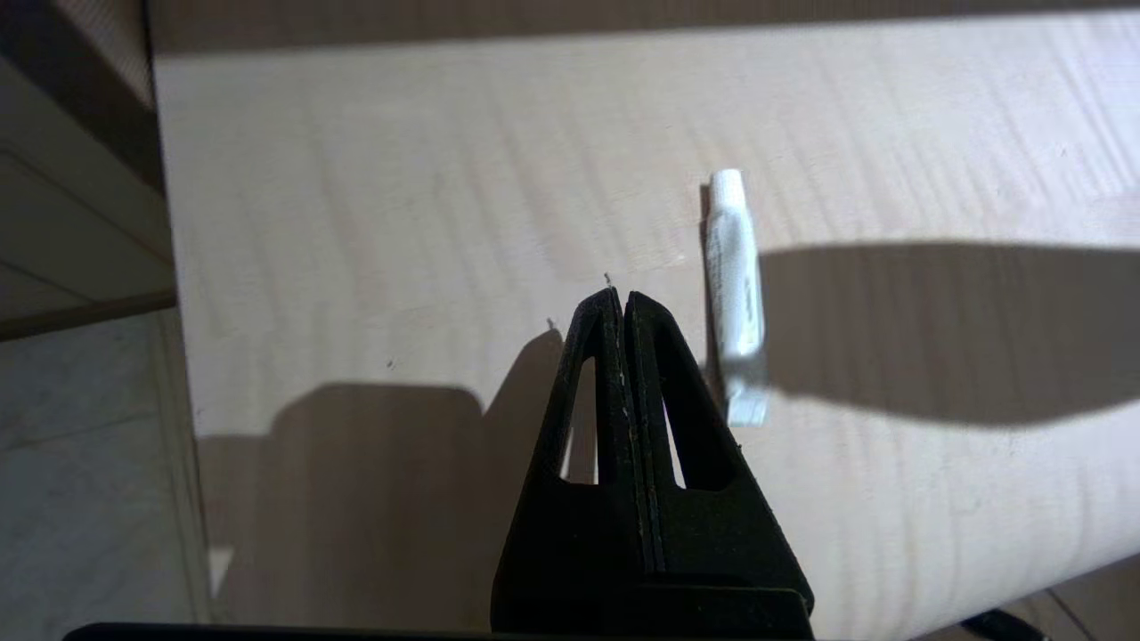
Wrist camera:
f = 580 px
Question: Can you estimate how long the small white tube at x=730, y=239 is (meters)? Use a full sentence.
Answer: The actual length of the small white tube at x=730, y=239 is close to 0.074 meters.

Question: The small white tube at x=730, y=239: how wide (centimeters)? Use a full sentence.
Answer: Side to side, the width of the small white tube at x=730, y=239 is about 1.4 centimeters.

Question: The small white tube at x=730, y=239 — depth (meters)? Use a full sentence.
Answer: The small white tube at x=730, y=239 lies at roughly 0.168 meters from the camera.

